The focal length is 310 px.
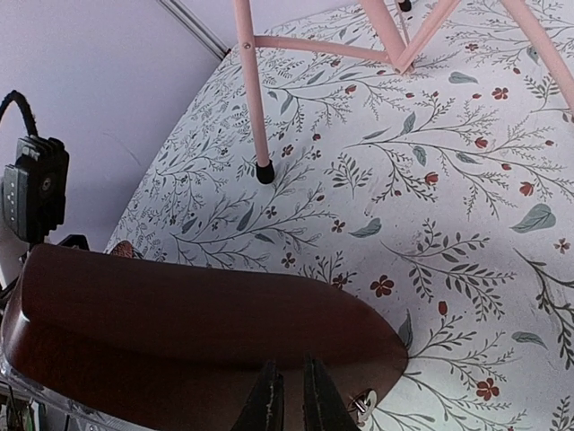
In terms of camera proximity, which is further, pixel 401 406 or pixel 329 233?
pixel 329 233

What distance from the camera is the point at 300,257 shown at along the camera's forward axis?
0.267 m

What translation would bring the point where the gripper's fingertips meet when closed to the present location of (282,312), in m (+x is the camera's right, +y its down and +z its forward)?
(-0.004, -0.010, 0.034)

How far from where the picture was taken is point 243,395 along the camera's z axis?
0.088 metres

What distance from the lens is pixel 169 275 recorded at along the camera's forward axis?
4.17 inches

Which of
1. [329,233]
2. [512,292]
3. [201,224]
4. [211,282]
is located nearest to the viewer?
[211,282]

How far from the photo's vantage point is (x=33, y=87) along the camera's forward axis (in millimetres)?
441

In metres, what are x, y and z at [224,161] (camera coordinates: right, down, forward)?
(-0.089, -0.074, 0.421)

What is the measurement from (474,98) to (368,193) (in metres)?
0.136

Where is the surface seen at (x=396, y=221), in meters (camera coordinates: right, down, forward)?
(0.084, 0.006, 0.227)

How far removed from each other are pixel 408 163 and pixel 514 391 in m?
0.191

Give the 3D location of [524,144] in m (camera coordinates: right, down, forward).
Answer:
(0.183, -0.054, 0.184)

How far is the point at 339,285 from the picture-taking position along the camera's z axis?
0.760 feet

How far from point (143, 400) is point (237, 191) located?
30.9 cm

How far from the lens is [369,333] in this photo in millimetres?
150

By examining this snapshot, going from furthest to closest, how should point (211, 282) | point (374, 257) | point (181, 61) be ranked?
1. point (181, 61)
2. point (374, 257)
3. point (211, 282)

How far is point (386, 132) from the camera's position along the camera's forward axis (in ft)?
0.899

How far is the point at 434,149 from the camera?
234 mm

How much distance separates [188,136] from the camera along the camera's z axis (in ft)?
1.808

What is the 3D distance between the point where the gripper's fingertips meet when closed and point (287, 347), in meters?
0.012

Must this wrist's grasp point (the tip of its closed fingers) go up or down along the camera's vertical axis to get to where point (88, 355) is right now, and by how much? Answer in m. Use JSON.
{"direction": "up", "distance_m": 0.017}

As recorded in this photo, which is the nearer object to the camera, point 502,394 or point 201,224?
point 502,394

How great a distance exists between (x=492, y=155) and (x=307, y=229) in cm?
17.2

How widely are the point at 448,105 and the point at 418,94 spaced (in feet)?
0.124

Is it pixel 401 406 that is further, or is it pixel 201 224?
pixel 201 224

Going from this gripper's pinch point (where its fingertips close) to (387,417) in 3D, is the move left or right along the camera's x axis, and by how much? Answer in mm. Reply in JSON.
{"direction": "right", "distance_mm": 63}

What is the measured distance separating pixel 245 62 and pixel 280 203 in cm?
14.4
